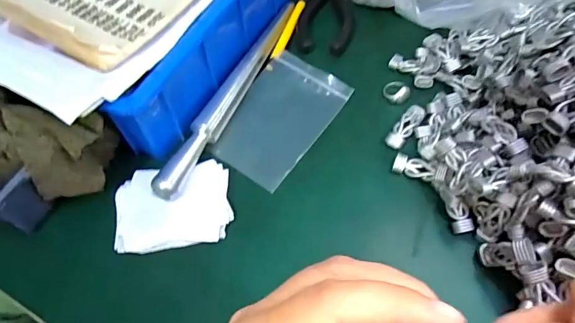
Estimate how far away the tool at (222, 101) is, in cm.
36.9
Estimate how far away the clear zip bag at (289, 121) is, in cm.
36.4
